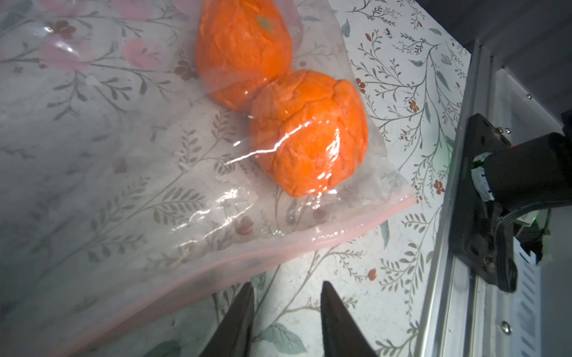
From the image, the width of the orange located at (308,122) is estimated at 7.3cm.
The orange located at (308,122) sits 10.8cm from the camera.
